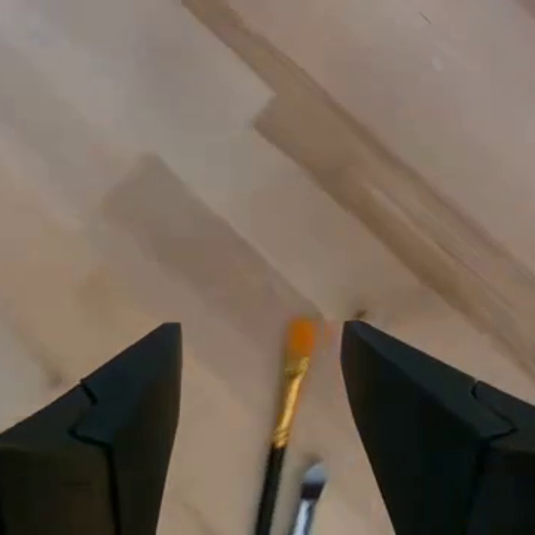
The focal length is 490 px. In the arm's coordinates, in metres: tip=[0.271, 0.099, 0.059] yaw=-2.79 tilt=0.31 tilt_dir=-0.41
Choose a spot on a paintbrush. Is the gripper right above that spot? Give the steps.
Paintbrush: at (299, 342)
Going straight down, the gripper lands at: (298, 288)
Offset right in the image: about 0.000 m
Offset up in the image: about -0.019 m
Image right, in the arm's axes = (cos(yaw), sin(yaw)) = (cos(-2.79), sin(-2.79)) = (-0.939, -0.344)
Image up, in the arm's axes = (-sin(yaw), cos(yaw)) = (0.344, -0.939)
Move = offset right * image right + offset up * image up = 0.000 * (-0.939, -0.344) + (-0.019) * (0.344, -0.939) = (-0.007, 0.018) m
Target = tip + move = (0.271, 0.099) + (-0.007, 0.018) = (0.264, 0.117) m
Length of the move = sqrt((-0.007)^2 + 0.018^2) = 0.019 m
Lined up (within 0.02 m)? 0.019 < 0.02, so yes
